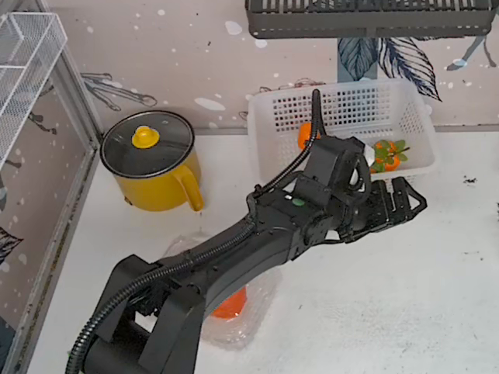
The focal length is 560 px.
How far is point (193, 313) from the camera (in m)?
0.48
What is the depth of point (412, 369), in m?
0.89
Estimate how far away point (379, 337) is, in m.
0.93
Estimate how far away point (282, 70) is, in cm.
116.8
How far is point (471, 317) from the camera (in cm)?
95.0
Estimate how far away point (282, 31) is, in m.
0.93
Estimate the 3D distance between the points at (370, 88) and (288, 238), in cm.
62.1
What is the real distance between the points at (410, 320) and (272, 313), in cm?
23.4
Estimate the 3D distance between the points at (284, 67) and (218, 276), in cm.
69.7
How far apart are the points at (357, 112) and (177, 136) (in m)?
0.38
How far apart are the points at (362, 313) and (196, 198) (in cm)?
37.1
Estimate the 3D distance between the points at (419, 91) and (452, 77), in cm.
7.3
